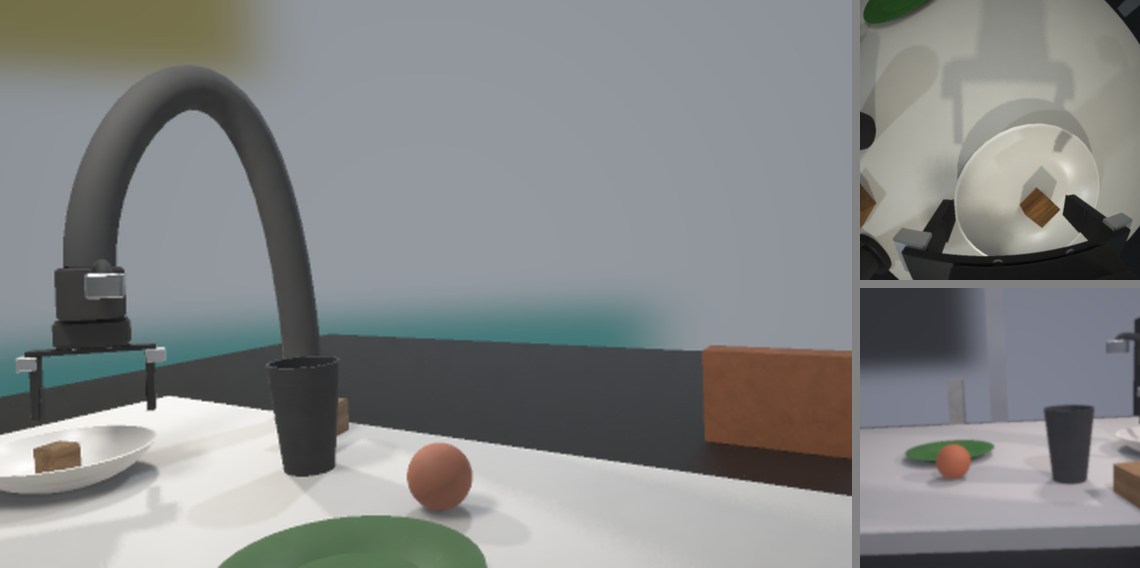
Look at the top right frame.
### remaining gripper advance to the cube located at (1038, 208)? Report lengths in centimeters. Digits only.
3.2

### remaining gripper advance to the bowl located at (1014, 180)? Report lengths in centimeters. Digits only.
6.4

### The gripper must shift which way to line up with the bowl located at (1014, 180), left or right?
right

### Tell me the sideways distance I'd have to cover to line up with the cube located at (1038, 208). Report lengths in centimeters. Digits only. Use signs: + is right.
3.6

